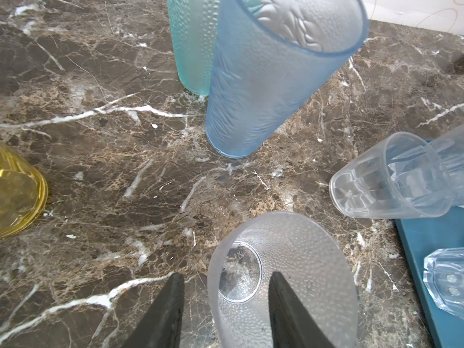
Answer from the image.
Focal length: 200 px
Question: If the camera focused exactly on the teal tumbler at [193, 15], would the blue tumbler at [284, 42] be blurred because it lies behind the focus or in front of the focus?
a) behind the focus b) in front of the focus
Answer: b) in front of the focus

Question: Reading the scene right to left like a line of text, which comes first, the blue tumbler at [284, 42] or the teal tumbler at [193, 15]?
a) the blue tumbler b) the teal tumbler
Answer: a) the blue tumbler

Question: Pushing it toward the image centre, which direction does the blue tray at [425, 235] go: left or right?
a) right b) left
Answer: b) left

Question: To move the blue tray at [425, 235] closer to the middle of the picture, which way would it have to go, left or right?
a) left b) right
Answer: a) left

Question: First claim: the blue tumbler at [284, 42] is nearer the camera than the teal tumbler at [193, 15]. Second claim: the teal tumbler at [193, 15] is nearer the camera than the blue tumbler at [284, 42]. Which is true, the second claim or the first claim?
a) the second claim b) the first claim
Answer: b) the first claim

